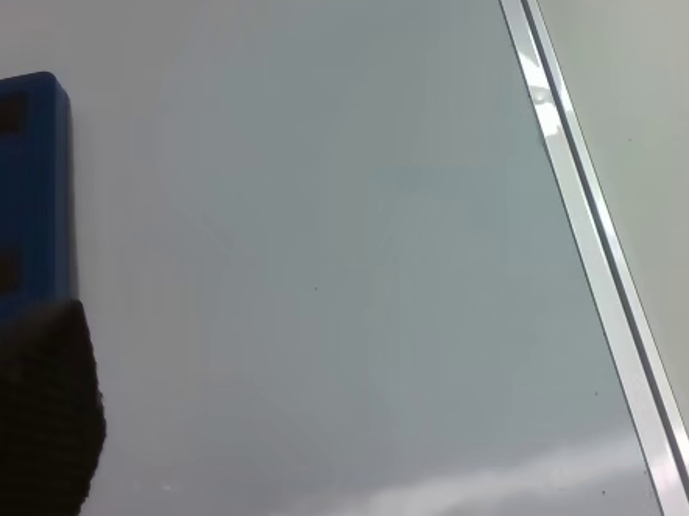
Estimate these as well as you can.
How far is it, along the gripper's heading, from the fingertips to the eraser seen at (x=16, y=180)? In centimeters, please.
25.1 cm

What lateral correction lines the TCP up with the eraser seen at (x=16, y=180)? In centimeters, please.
left: 17.6 cm

